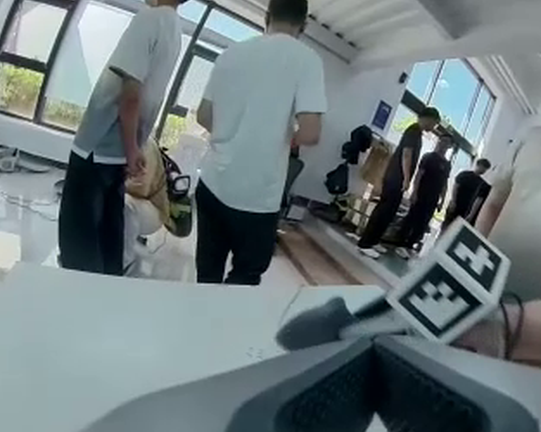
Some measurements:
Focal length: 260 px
Is it the surface at 382,275 or the surface at 396,225 that's closer to the camera?
surface at 382,275

Can you tell how far the surface at 348,66 is from the camera in cm?
351

Answer this for the image: the surface at 393,239 closer to the camera than the surface at 374,156? Yes or no?
yes

Need the camera-distance difference: the surface at 386,135 minus the surface at 267,6. (in cm)
107

The surface at 348,66 to the surface at 386,135, how far in cm?
133

Say how far the surface at 382,275 is from the surface at 374,156. (in cm)
211

